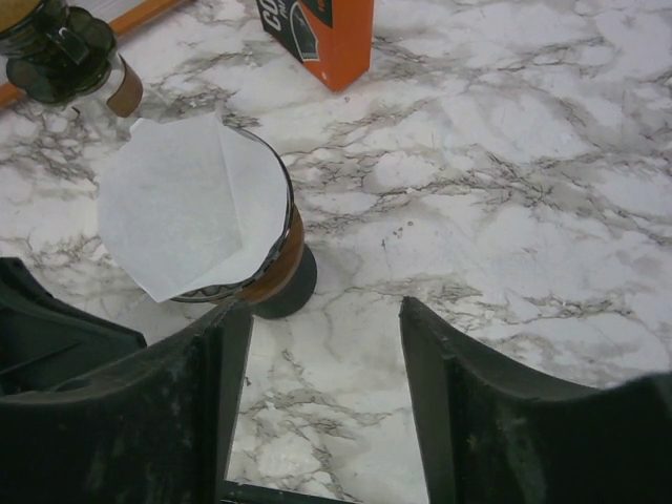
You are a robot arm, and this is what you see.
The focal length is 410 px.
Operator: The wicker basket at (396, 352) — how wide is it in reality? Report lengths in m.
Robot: no wicker basket visible
Operator: What gripper opening do I need for the white coffee filter at (179, 210)? Report lengths in m.
Robot: approx. 0.108 m
